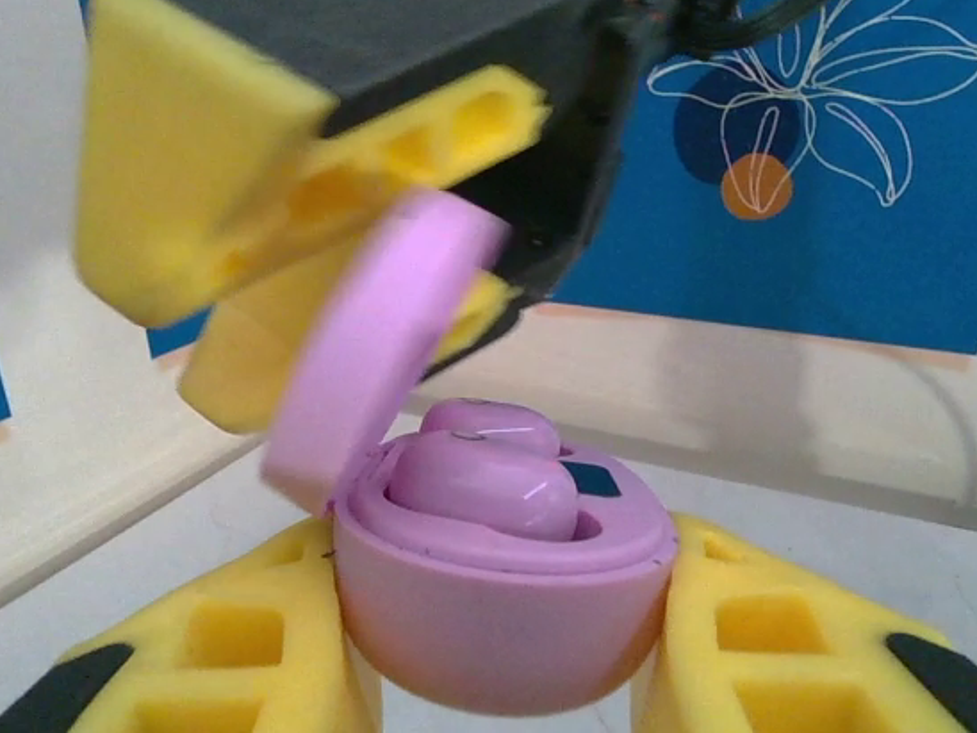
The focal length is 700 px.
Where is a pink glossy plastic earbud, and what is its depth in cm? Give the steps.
Location: (453, 475)
Opposite edges: (397, 460), (576, 504)
Apparent size = sqrt((576 - 397)**2 + (504 - 460)**2) = 184 px
Actual size ~ 2.0 cm
Depth = focal length * actual size / apparent size = 700 * 2.0 / 184 = 7.6 cm
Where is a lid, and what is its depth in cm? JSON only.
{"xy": [320, 448], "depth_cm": 7.7}
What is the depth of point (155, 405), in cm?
65.2
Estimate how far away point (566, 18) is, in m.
0.087
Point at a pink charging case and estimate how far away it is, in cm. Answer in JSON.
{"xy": [489, 621], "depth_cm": 6.3}
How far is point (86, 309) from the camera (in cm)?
58.3
